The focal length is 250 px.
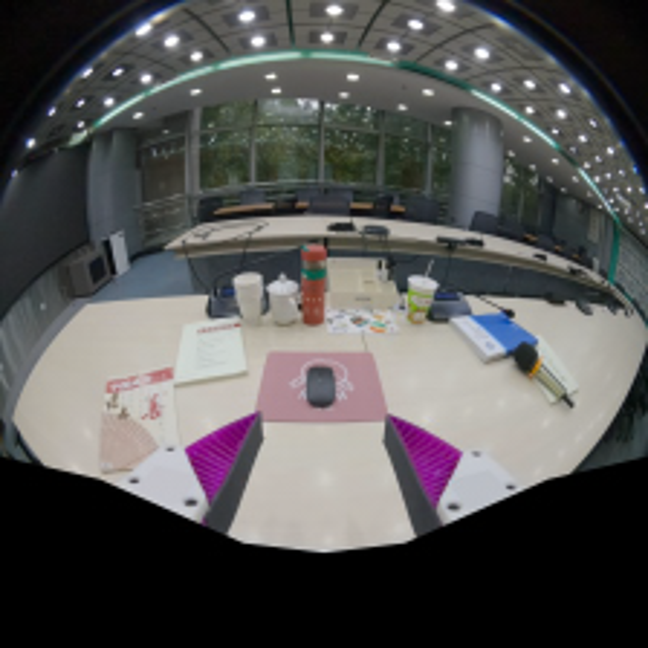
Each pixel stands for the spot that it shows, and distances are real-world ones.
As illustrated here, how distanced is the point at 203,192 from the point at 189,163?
74.9 centimetres

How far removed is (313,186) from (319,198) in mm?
2577

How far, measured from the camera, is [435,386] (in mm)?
532

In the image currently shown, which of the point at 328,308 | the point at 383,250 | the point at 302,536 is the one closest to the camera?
the point at 302,536

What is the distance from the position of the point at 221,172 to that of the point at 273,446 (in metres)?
5.307

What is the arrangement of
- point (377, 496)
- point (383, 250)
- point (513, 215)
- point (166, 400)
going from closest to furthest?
point (377, 496) < point (166, 400) < point (383, 250) < point (513, 215)

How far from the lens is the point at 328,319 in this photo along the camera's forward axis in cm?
76.2

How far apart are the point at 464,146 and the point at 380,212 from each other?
238.2cm

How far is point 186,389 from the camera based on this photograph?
498 mm

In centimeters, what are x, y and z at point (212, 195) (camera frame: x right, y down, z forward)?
(-224.1, -256.5, 424.9)

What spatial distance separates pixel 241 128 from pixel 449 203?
13.947 feet

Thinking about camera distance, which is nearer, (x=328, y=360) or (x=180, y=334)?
(x=328, y=360)

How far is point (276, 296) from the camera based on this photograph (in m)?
0.673

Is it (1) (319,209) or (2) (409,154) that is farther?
(2) (409,154)

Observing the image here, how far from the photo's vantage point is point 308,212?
8.588ft

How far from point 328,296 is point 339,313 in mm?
111

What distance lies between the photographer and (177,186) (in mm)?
3900

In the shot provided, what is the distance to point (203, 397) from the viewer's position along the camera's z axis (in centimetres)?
48.4

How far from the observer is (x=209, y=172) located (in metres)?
4.039

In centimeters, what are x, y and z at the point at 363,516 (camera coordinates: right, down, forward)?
(5.8, 29.0, 29.3)

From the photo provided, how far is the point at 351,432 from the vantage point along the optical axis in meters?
0.434

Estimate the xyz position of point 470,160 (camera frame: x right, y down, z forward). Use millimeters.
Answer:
(2425, -2709, 3001)

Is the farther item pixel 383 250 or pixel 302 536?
pixel 383 250
